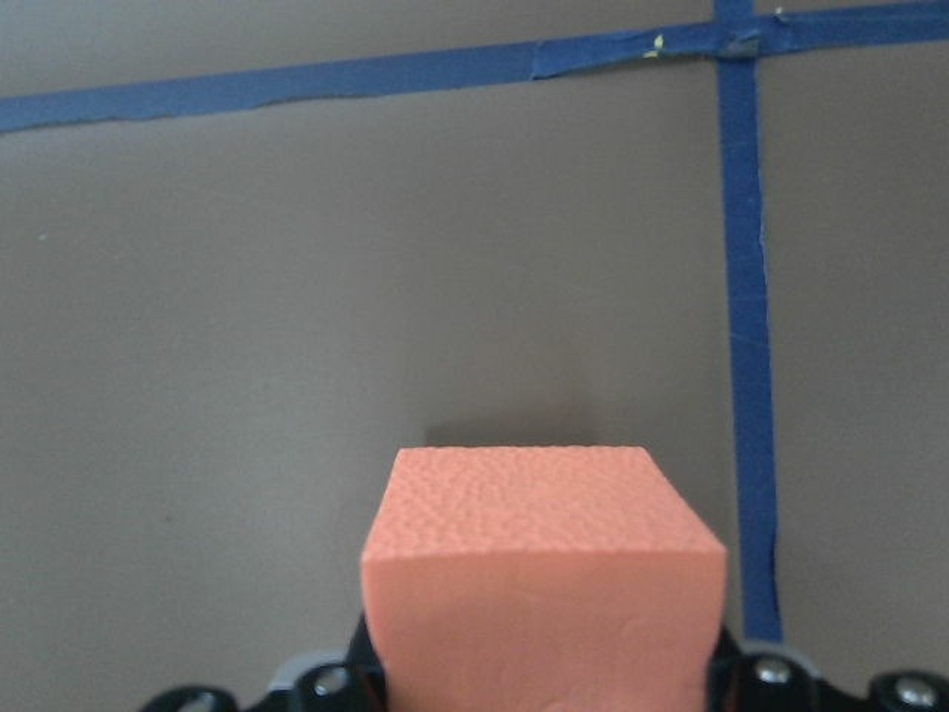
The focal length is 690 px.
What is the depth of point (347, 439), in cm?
18.3
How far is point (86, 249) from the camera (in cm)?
18.4
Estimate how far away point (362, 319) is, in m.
0.18
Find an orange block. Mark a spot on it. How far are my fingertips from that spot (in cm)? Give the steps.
Where the fingertips would meet: pixel (528, 606), depth ≈ 16.0 cm
Orange block: pixel (541, 579), depth ≈ 11.5 cm
Ahead = object depth − fingertip depth = 11.5 − 16.0 = -4.5 cm
Right of the fingertips ≈ -0.1 cm
Down from the fingertips ≈ -2.1 cm
Distance = √(ahead² + right² + down²) = √((-4.5)² + (-0.1)² + (-2.1)²) = 5.0 cm
